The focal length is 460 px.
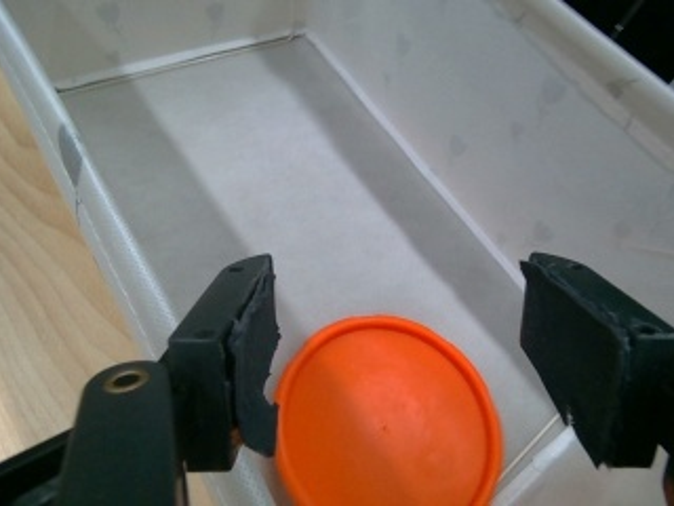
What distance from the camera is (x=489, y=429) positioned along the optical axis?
28.6 centimetres

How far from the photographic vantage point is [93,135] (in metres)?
0.385

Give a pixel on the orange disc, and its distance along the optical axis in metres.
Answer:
(386, 416), 0.287 metres

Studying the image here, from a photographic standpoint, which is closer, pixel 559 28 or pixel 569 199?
pixel 559 28

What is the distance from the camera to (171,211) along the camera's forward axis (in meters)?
0.362

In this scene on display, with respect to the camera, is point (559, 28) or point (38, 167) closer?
point (559, 28)

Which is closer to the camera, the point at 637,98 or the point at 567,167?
the point at 637,98

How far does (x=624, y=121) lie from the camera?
26.1cm

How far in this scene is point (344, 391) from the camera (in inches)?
11.47

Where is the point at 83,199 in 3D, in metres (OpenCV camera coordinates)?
(-0.082, -0.017, 0.152)

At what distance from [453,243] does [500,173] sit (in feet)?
0.226

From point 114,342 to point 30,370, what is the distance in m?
0.048

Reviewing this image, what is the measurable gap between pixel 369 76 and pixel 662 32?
1.680m

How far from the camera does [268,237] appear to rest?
1.193 feet

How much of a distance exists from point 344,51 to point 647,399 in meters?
0.452

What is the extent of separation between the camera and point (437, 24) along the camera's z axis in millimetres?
349

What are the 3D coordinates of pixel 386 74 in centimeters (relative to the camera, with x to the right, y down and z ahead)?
(4.6, -16.5, 42.1)

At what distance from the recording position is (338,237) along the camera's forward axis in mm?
373
